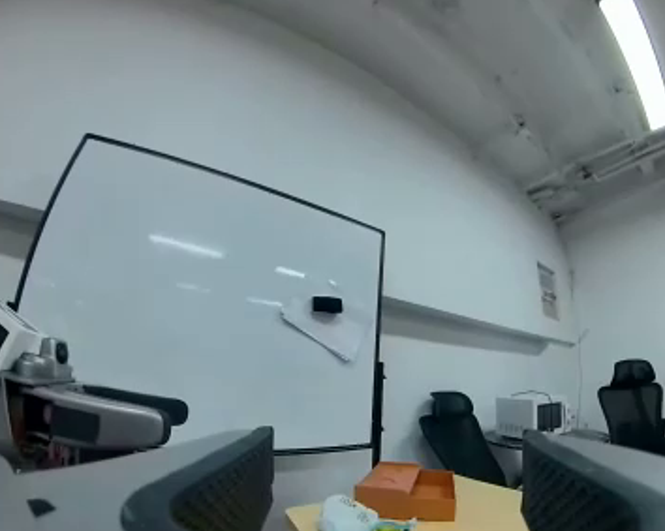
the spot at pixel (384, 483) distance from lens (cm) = 62
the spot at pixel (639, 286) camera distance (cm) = 180
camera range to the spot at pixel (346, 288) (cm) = 106
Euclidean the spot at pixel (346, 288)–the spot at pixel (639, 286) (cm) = 304
